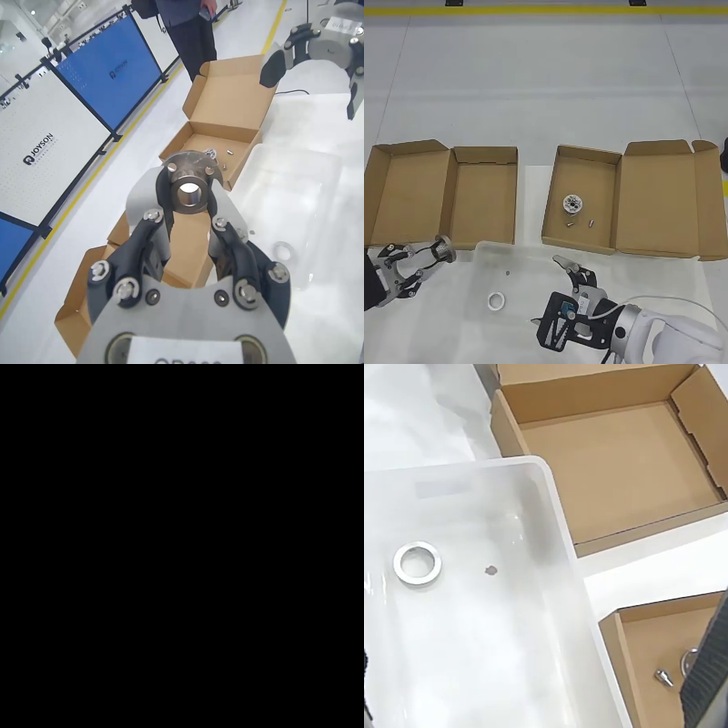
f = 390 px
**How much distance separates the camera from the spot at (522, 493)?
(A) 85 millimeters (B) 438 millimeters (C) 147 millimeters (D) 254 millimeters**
B

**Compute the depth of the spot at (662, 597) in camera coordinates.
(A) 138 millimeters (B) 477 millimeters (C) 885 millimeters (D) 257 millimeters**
B

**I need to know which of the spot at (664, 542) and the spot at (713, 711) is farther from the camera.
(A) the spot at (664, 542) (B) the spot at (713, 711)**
A

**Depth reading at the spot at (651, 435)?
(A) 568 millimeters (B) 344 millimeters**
A

